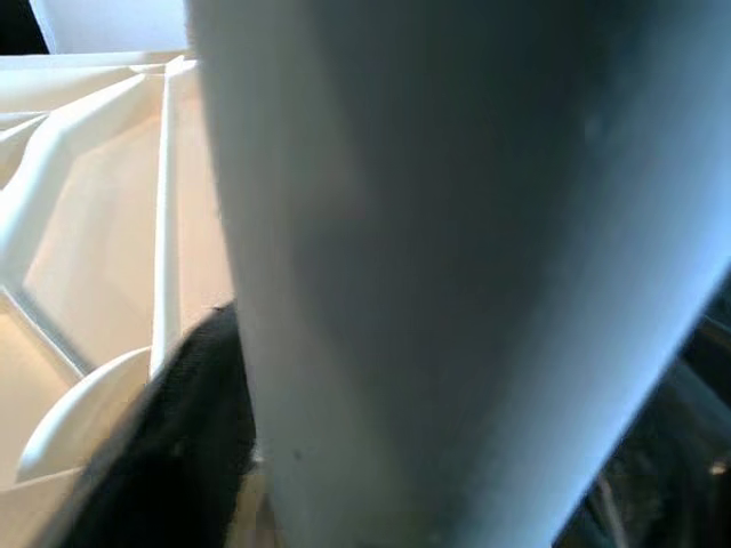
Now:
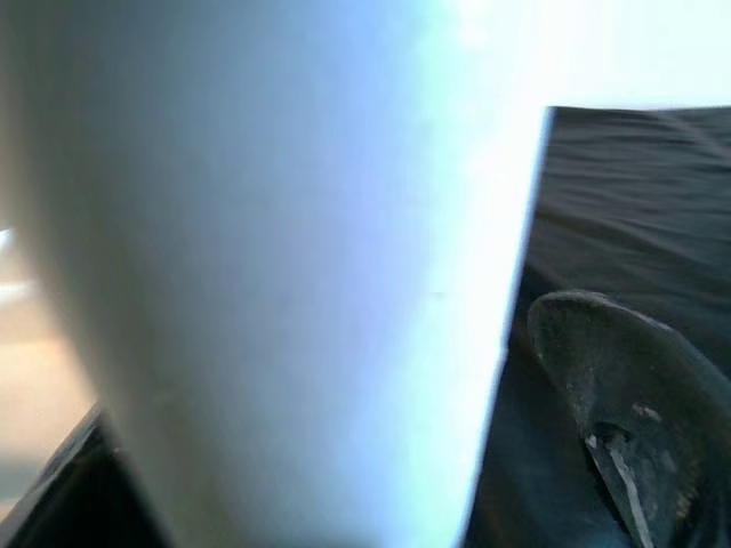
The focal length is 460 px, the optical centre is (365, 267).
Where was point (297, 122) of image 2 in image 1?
out of view
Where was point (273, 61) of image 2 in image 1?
out of view
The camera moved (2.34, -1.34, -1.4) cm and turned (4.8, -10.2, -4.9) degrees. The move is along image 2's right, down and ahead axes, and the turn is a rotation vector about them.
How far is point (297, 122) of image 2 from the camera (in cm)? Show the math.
Match in image 1: out of view, so can't triangulate
Depth by eye ≈ 4.6 cm
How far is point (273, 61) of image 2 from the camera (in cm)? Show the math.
Match in image 1: out of view, so can't triangulate
Depth by eye ≈ 4.5 cm
